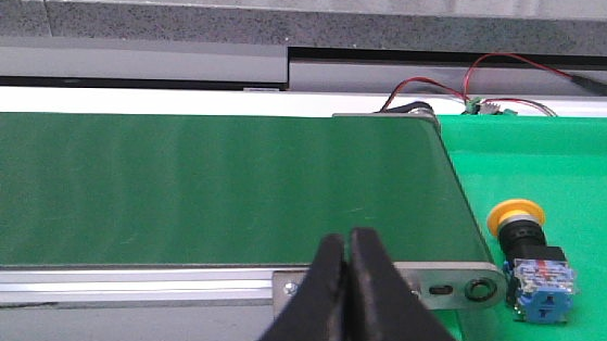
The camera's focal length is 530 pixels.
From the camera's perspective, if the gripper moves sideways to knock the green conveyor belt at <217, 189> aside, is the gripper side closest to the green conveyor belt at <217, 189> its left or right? left
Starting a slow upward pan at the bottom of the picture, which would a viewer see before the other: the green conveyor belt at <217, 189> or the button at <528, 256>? the button
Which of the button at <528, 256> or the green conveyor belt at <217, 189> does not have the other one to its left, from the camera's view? the green conveyor belt
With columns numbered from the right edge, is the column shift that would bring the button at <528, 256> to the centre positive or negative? positive
